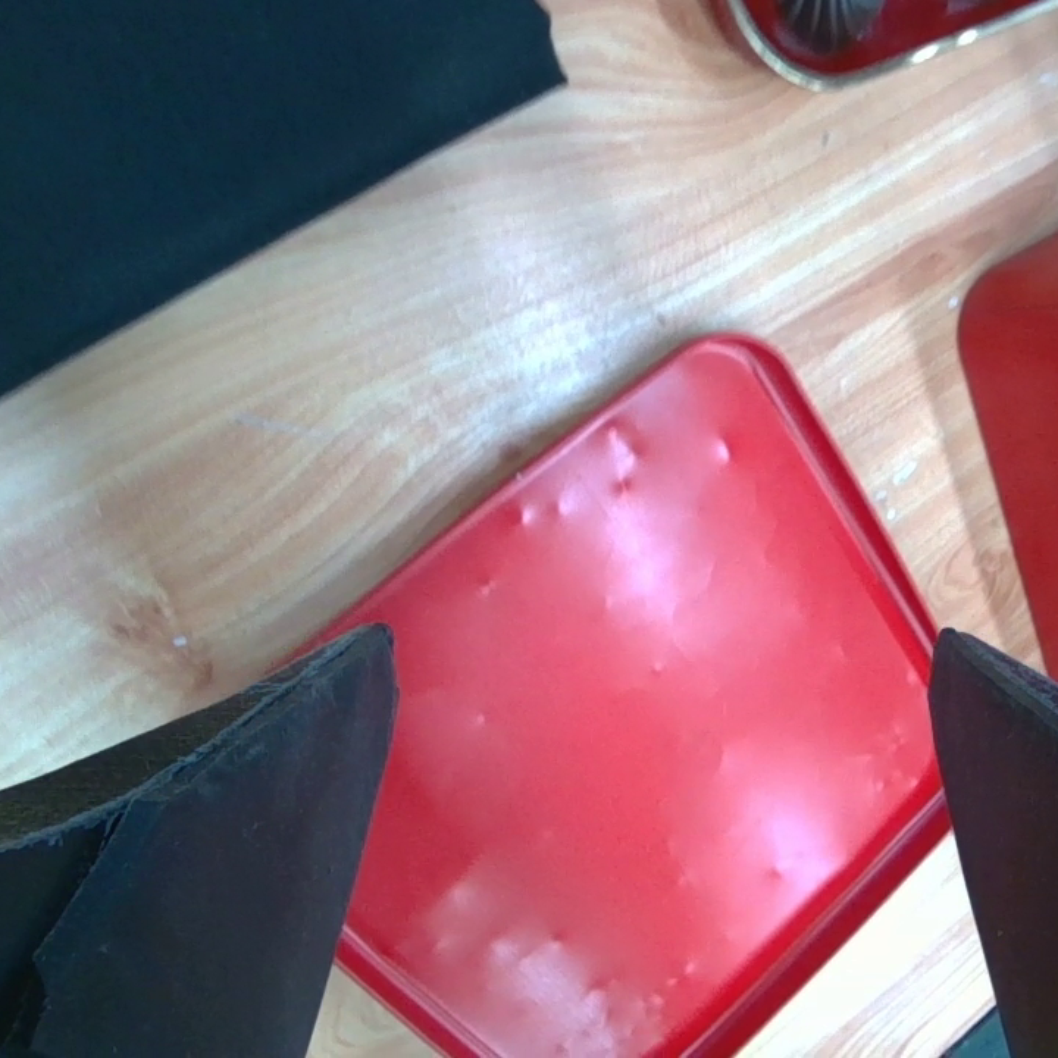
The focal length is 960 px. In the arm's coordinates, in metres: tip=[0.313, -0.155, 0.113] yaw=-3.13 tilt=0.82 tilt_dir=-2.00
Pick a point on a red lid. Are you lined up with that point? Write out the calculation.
Red lid: pixel (661, 813)
Spot straight below the gripper: (493, 555)
Gap right in the image ≈ 0.050 m
Gap up in the image ≈ -0.081 m
Image right, in the arm's axes = (cos(yaw), sin(yaw)) = (cos(-3.13), sin(-3.13)) = (-1.000, -0.012)
Image up, in the arm's axes = (-sin(yaw), cos(yaw)) = (0.012, -1.000)
Move = gap right * image right + gap up * image up = 0.050 * (-1.000, -0.012) + (-0.081) * (0.012, -1.000) = (-0.051, 0.080) m
Goal = tip + move = (0.313, -0.155) + (-0.051, 0.080) = (0.262, -0.075) m
Length of the move = sqrt((-0.051)^2 + 0.080^2) = 0.095 m
Lined up (within 0.02 m)? 0.095 >= 0.02, so no
